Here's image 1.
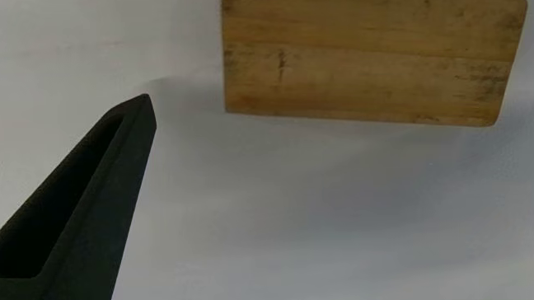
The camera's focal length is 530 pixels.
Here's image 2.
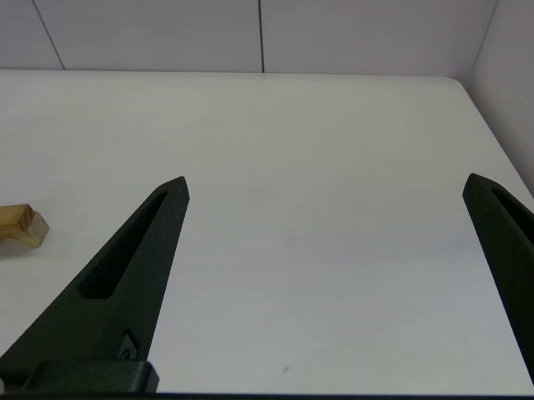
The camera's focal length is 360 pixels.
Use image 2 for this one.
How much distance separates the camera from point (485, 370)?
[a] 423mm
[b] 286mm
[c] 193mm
[b] 286mm
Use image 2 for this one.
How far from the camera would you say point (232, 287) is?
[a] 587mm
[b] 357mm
[b] 357mm
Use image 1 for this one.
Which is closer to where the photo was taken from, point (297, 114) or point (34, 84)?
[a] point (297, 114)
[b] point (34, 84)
[a] point (297, 114)
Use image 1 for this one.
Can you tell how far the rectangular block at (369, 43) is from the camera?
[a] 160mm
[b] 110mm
[b] 110mm
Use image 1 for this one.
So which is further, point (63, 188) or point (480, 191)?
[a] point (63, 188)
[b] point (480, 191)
[b] point (480, 191)
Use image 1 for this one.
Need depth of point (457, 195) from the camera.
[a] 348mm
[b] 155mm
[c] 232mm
[b] 155mm
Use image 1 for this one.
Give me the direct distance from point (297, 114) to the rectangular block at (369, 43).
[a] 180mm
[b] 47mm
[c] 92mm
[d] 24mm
[d] 24mm
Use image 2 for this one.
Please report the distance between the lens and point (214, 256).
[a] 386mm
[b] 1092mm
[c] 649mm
[a] 386mm
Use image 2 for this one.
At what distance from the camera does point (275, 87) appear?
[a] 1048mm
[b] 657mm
[b] 657mm
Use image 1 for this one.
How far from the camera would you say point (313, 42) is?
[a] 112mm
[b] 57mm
[a] 112mm
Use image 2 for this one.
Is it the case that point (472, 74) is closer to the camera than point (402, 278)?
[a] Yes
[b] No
[b] No
